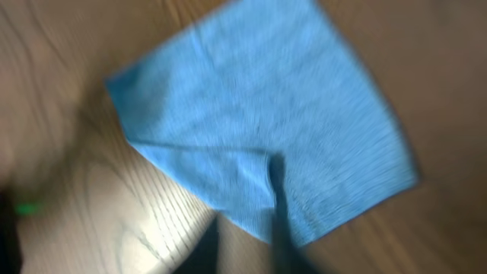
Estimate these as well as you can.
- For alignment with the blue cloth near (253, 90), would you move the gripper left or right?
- Hmm, right.
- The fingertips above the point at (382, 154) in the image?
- No.
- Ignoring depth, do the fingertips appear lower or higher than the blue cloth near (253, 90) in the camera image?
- In the camera image, the fingertips appear lower than the blue cloth near (253, 90).
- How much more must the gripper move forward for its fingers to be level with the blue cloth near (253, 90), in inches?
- About 8.9 inches along the axis.
